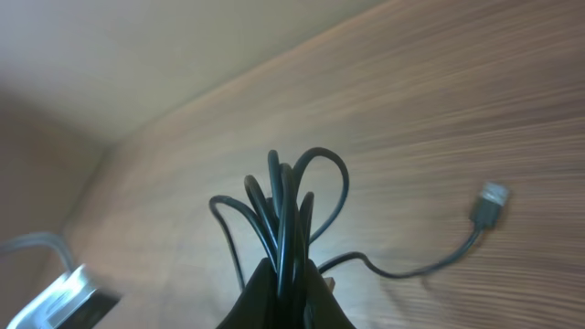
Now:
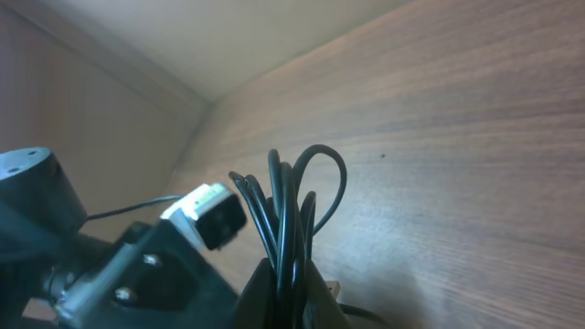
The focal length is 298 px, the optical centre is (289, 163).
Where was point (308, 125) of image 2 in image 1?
[206, 167]
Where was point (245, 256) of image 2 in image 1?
[144, 315]
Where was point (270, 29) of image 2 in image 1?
[165, 72]
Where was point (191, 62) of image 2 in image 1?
[81, 105]
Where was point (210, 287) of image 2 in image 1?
out of view
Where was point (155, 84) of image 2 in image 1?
[37, 130]
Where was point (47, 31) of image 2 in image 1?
out of view
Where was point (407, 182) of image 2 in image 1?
hidden
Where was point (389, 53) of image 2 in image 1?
[275, 96]
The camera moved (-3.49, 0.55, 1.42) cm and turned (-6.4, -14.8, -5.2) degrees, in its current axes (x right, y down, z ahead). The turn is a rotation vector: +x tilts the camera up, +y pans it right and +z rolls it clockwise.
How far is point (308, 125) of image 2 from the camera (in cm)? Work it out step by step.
In image 1: (206, 167)
Lens distortion: small
Corrected for the turn = (206, 167) rotated by (6.4, 14.8, 5.2) degrees = (286, 130)
Shift in x = 286 - 308 = -22 px
Pixels from centre = 286 - 289 = -3 px
Depth = (focal length * move right - pixels from centre * move ahead) / shift = (298 * (-3.49) - (-3) * 1.42) / (-22) = (-1040.02 - (-4.26)) / (-22) = -1035.76 / (-22) = 47.1 cm
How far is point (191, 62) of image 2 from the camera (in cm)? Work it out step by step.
In image 1: (81, 105)
Lens distortion: small
Corrected for the turn = (81, 105) rotated by (6.4, 14.8, 5.2) degrees = (182, 66)
Shift in x = 182 - 191 = -9 px, too small to triangulate
Estimated depth ≈ 85.5 cm
